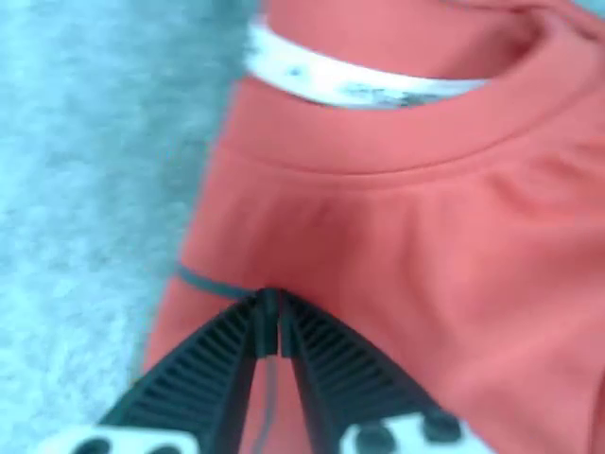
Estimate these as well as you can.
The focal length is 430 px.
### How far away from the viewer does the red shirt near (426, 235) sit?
Roughly 0.113 m

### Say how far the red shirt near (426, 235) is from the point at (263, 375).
Roughly 0.064 m

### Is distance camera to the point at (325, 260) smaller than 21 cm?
Yes

